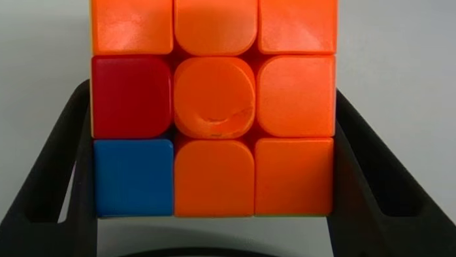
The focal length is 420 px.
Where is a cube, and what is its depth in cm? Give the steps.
Position in the image: (213, 94)
Edges: (173, 98), (255, 98)
Span in the image = 255 − 173 = 82 px
Real span ≈ 2.0 cm
Distance = focal length × real span / span in the image = 420 × 2.0 / 82 = 10.2 cm
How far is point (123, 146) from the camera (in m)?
0.104
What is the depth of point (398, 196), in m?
0.093
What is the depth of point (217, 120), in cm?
10.2
